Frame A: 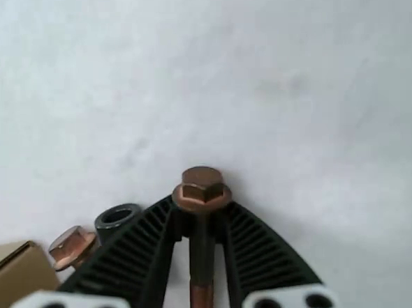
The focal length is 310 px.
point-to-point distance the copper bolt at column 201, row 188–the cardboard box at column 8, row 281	10.1cm
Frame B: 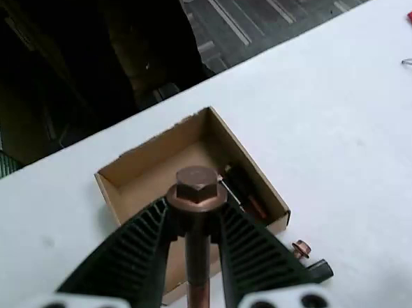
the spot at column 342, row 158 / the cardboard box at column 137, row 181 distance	25.0cm
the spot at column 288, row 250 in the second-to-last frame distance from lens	9.3cm
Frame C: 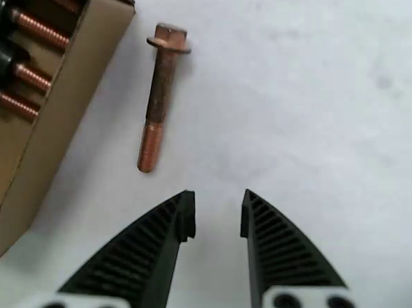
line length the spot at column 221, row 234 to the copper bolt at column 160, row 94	9.5cm
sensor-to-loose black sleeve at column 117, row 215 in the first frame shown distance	13.5cm
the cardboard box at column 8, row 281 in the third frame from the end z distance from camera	14.0cm
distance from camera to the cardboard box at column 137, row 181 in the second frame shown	39.9cm
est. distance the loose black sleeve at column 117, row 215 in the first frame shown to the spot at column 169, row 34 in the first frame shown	7.7cm
